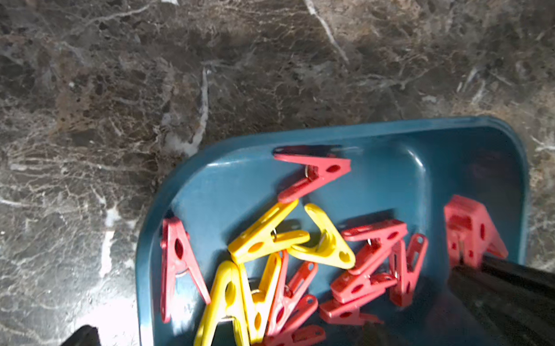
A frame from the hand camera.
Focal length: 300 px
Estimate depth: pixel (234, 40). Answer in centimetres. 18.2 cm
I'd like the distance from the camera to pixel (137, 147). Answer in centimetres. 16.2 cm
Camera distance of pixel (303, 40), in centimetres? 20.6 cm
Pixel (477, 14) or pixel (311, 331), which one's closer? pixel (311, 331)
